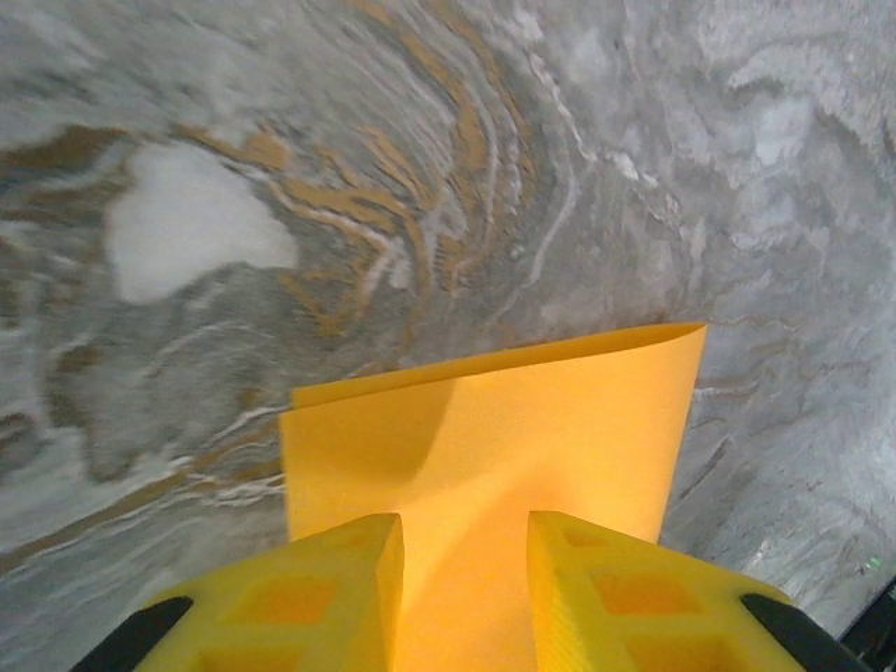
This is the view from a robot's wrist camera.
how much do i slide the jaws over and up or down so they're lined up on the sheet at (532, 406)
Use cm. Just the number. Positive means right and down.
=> (+1.3, -1.4)
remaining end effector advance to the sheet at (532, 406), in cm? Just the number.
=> 2.1
